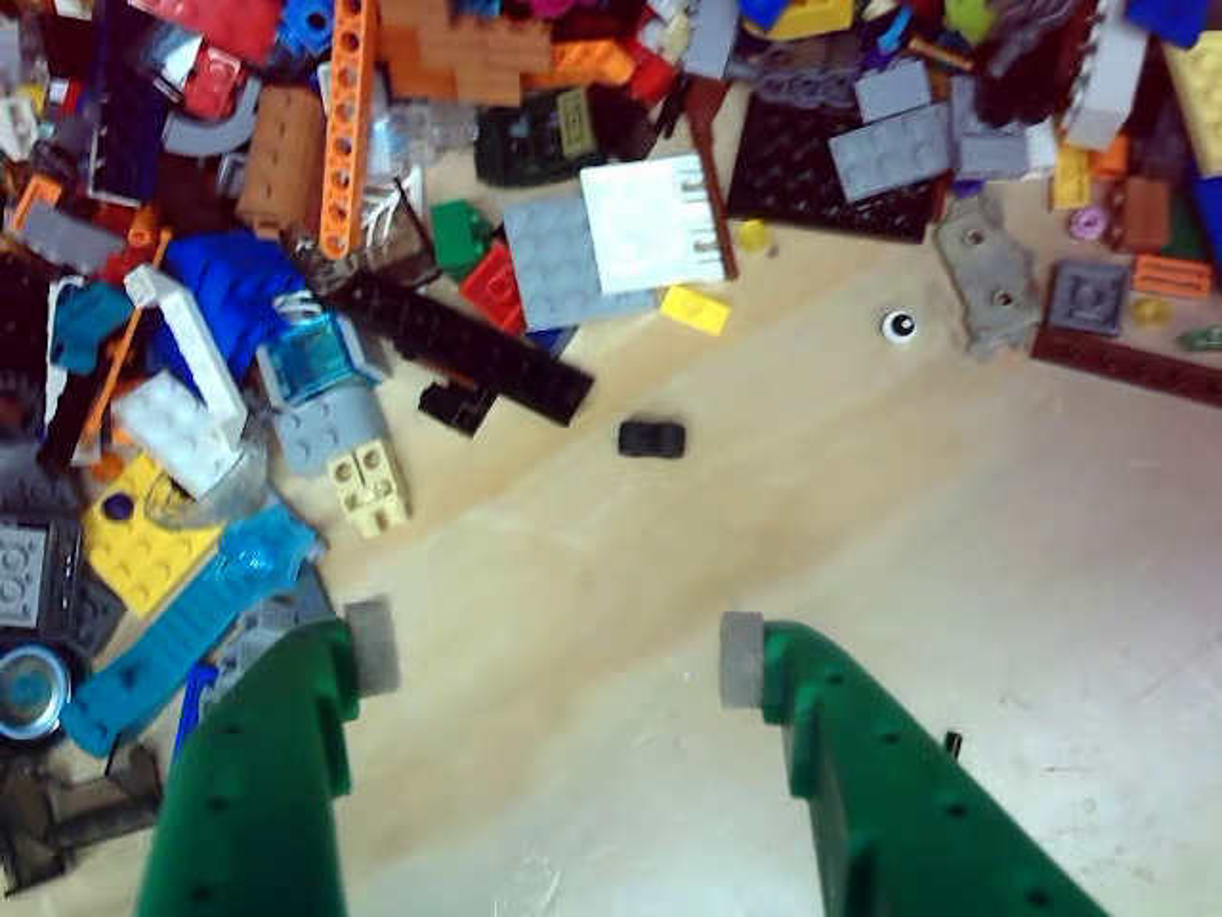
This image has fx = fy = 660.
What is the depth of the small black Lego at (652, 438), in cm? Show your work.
Actual size ≈ 2.3 cm
Opposite edges: (617, 436), (686, 440)
Size in the image = √((686 − 617)² + (440 − 436)²) = 69 px
Distance = focal length × actual size ÷ size in the image = 660 × 2.3 ÷ 69 = 22.0 cm
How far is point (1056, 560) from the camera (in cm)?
20.6
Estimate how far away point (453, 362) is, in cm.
22.4
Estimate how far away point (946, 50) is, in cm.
20.2
